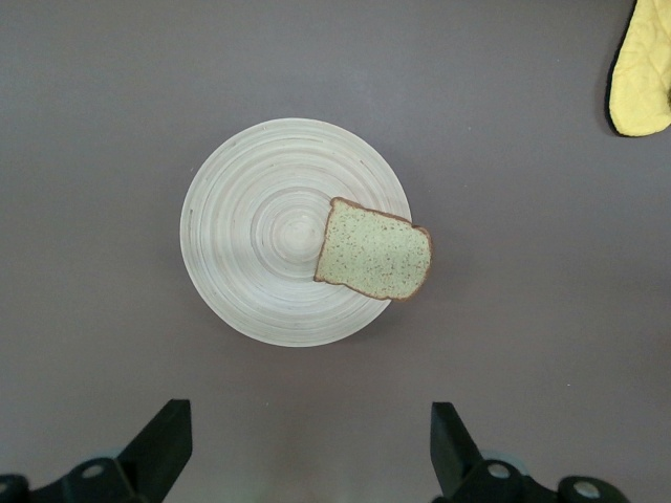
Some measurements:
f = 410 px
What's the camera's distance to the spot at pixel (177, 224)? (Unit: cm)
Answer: around 55.9 centimeters
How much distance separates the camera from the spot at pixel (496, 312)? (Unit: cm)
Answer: around 58.6 centimeters
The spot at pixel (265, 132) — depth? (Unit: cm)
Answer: around 49.7 centimeters
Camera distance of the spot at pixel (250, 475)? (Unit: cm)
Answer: around 64.1 centimeters
